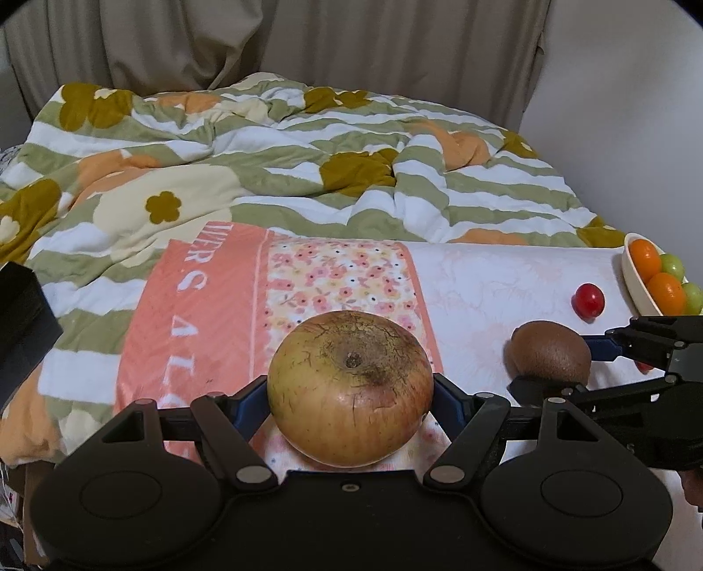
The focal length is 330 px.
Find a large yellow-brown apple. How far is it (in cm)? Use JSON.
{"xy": [350, 389], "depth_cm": 11.2}
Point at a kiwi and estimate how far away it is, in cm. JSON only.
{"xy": [552, 356], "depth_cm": 17.4}
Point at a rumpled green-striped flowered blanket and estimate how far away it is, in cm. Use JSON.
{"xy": [264, 145], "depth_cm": 64.1}
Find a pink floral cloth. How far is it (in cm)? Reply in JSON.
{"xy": [207, 316], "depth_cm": 18.8}
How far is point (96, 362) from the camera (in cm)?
33.8
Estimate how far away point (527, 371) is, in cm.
18.3
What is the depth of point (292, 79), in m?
1.024
